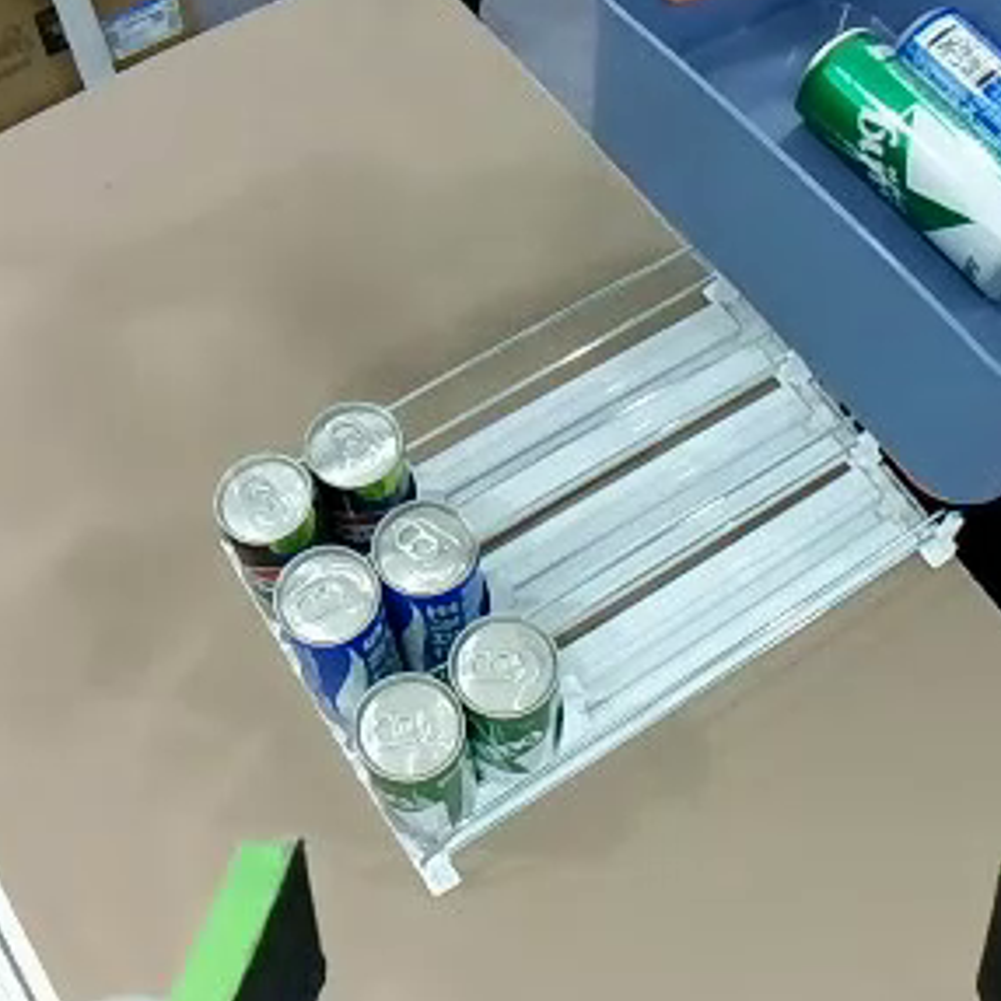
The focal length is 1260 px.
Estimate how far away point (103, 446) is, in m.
0.772
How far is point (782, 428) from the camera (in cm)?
80.2
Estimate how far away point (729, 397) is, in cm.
81.1
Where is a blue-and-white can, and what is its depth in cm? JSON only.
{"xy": [327, 593], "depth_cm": 58.8}
